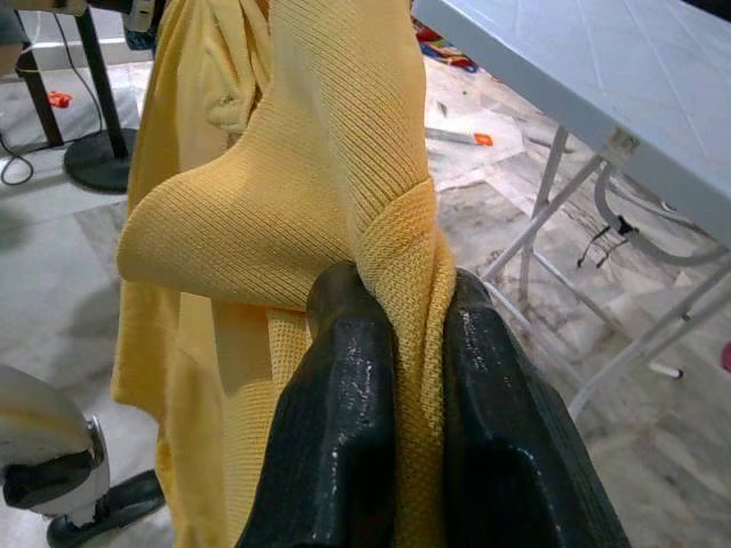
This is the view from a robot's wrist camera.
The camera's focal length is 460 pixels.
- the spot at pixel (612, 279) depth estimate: 132.4 cm
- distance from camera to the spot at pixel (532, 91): 55.3 cm
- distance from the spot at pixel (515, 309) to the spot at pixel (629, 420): 33.6 cm
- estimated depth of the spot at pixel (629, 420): 100.9 cm
